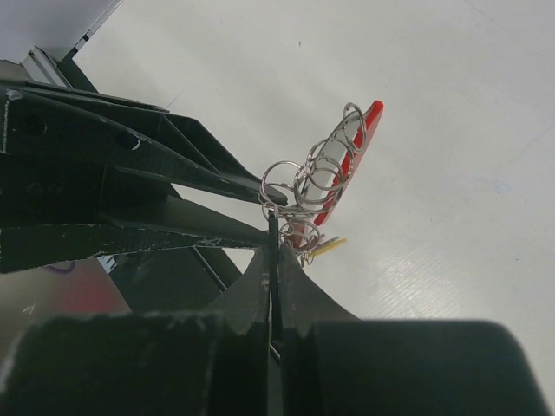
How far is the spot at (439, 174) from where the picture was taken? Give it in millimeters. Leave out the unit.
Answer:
405
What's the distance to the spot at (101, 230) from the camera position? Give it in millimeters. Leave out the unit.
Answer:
154
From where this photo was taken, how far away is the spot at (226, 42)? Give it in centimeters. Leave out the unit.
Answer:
50
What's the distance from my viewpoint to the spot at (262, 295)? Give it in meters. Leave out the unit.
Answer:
0.09
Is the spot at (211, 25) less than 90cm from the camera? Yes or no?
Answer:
yes
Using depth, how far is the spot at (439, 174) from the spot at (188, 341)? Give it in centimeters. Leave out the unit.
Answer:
43
